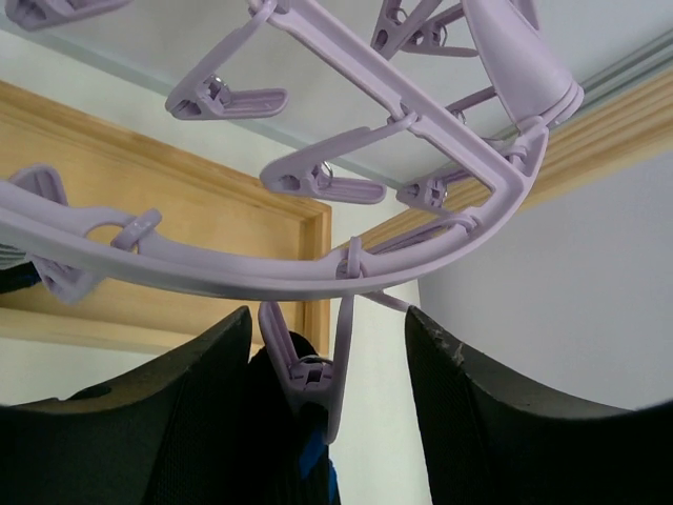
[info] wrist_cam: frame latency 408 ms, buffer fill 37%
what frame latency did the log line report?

the log line reported a frame latency of 408 ms.

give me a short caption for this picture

robot gripper reaching up to a lilac clip hanger

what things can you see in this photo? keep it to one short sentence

a light purple hanger with clothespins, some dark fabric clipped to it, a wooden frame or panel behind, and two black gripper fingers.

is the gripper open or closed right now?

it's open

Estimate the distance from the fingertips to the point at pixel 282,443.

~5.0 cm.

